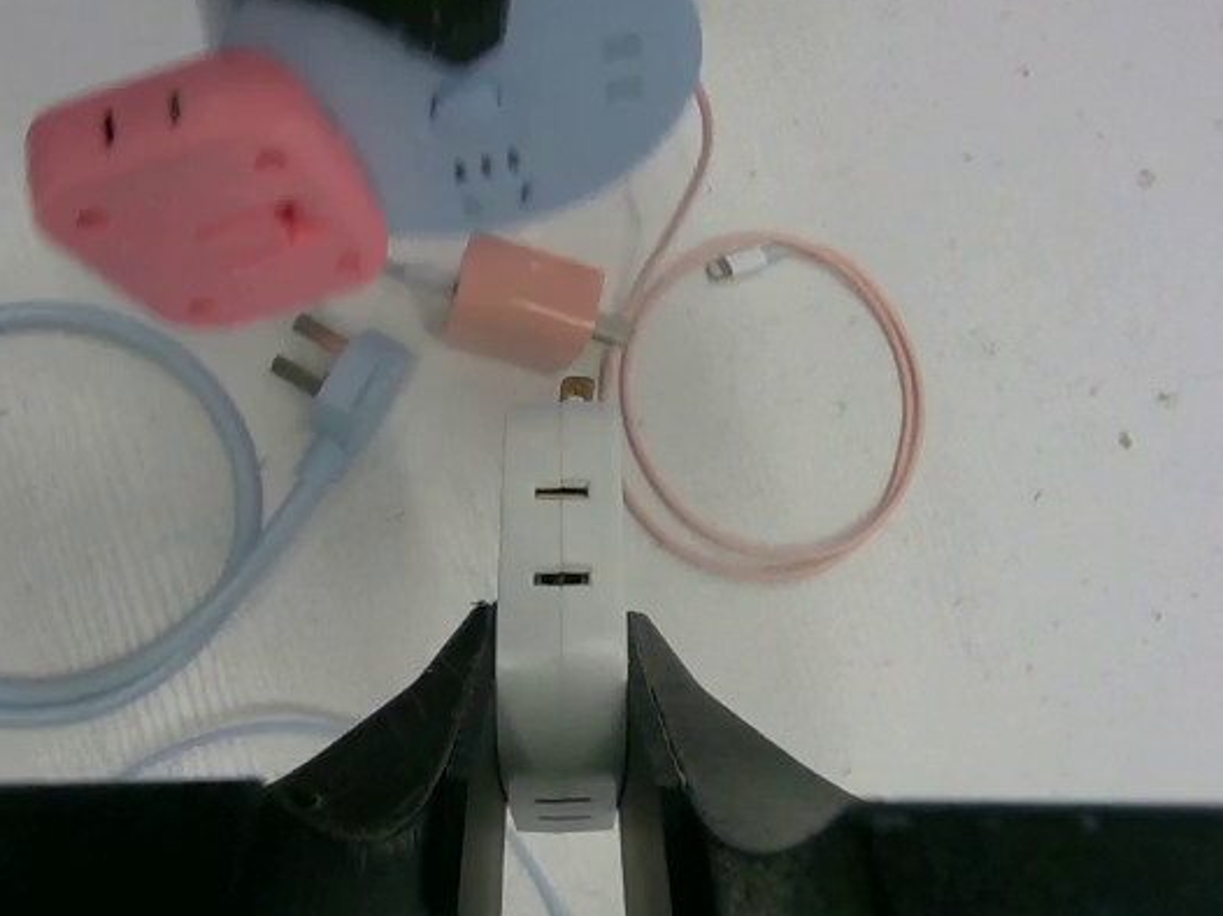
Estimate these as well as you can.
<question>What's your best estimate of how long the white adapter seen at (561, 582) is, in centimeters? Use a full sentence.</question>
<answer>The longest measurement of the white adapter seen at (561, 582) is around 6.0 centimeters.</answer>
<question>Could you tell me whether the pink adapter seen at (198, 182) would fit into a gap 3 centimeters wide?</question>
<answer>no</answer>
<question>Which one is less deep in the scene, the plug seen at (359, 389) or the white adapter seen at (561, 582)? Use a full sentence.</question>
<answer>Of the plug seen at (359, 389) and the white adapter seen at (561, 582), the shallower in depth is the white adapter.</answer>
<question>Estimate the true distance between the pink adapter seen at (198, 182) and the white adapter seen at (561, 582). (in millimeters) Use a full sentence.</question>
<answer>The direct distance between the pink adapter seen at (198, 182) and the white adapter seen at (561, 582) works out to 107 millimeters.</answer>
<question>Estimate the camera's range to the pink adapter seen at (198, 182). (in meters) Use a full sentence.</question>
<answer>From the lens, the pink adapter seen at (198, 182) is about 0.164 meters away.</answer>
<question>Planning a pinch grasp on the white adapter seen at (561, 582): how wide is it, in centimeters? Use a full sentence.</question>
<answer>Edge to edge, the white adapter seen at (561, 582) spans 1.6 centimeters.</answer>
